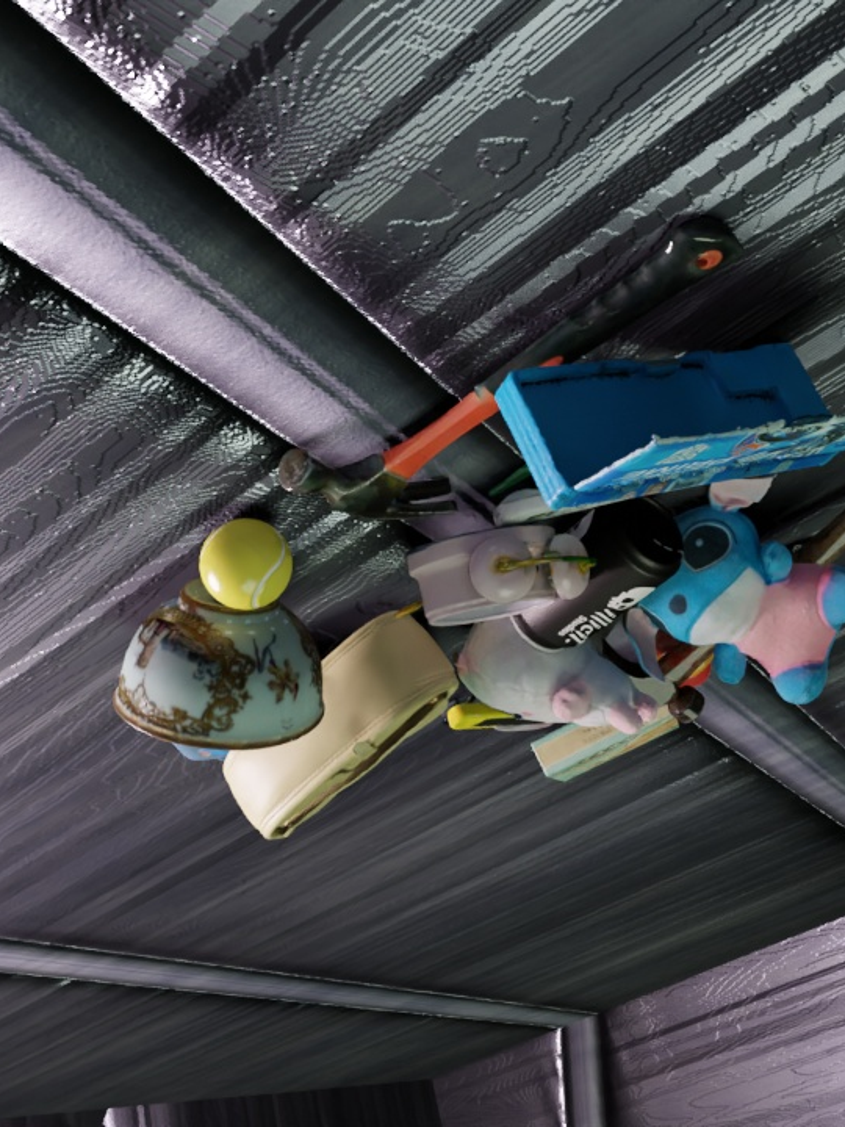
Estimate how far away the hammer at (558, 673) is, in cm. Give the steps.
Edge pixels: (465, 652), (628, 703)
True span across the view ≈ 16.4 cm
Span in the image = √((628 − 465)² + (703 − 652)²) = 171 px
Focal length ≈ 1440 px
Depth = focal length × true span / span in the image = 1440 × 16.4 / 171 = 138.1 cm
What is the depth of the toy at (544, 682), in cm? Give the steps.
Edge pixels: (459, 653), (656, 714)
True span across the view ≈ 18.0 cm
Span in the image = √((656 − 459)² + (714 − 653)²) = 206 px
Depth = focal length × true span / span in the image = 1440 × 18.0 / 206 = 125.8 cm
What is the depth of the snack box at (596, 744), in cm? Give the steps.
Edge pixels: (539, 766), (667, 706)
True span across the view ≈ 14.7 cm
Span in the image = √((667 − 539)² + (766 − 706)²) = 141 px
Depth = focal length × true span / span in the image = 1440 × 14.7 / 141 = 150.1 cm
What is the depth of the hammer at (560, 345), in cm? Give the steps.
Edge pixels: (302, 494), (736, 236)
True span across the view ≈ 33.0 cm
Span in the image = √((736 − 302)² + (494 − 236)²) = 505 px
Depth = focal length × true span / span in the image = 1440 × 33.0 / 505 = 94.1 cm
